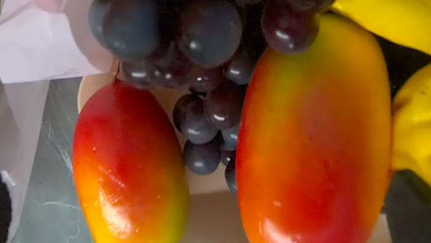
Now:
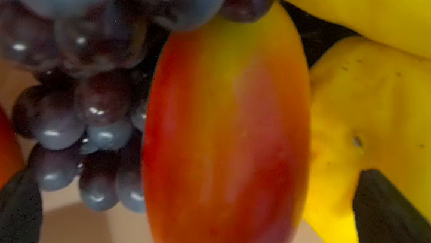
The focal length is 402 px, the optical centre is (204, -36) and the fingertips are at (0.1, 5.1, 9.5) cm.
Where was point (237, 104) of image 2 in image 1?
[289, 121]
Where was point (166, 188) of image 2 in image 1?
[245, 181]
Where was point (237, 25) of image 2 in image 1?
[291, 55]
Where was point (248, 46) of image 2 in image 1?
[303, 72]
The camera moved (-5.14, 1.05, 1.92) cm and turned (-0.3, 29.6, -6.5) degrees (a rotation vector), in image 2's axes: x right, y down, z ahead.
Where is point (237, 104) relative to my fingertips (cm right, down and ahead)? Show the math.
Same point in image 1: (289, 121)
Lens distortion: small
Without the rotation = (289, 121) rotated by (0.3, -29.6, 6.5) degrees = (57, 121)
Shift in x = 57 - 237 = -180 px
Pixels from centre = 57 - 204 = -147 px
Depth = (focal length * move right - pixels from centre * move ahead) / shift = (402 * (-5.14) - (-147) * 1.92) / (-180) = (-2066.28 - (-282.24)) / (-180) = -1784.04 / (-180) = 9.9 cm
Right of the camera: about 0.8 cm
Down from the camera: about 3.2 cm
Offset = (right, down, depth) - fingertips = (0.8, 3.2, 9.9) - (0.1, 5.1, 9.5) = (0.7, -1.9, 0.4) cm
If I closed now, would that point be between the fingertips? maybe
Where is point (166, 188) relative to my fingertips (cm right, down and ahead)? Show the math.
Same point in image 1: (245, 181)
Lens distortion: small
Without the rotation = (245, 181) rotated by (0.3, -29.6, 6.5) degrees = (-1, 192)
Shift in x = -1 - 166 = -167 px
Pixels from centre = -1 - 204 = -205 px
Depth = (focal length * move right - pixels from centre * move ahead) / shift = (402 * (-5.14) - (-205) * 1.92) / (-167) = (-2066.28 - (-393.6)) / (-167) = -1672.68 / (-167) = 10.0 cm
Right of the camera: about -0.9 cm
Down from the camera: about 5.1 cm
Offset = (right, down, depth) - fingertips = (-0.9, 5.1, 10.0) - (0.1, 5.1, 9.5) = (-1.0, 0.0, 0.5) cm
If I closed now, would that point be between the fingertips? yes
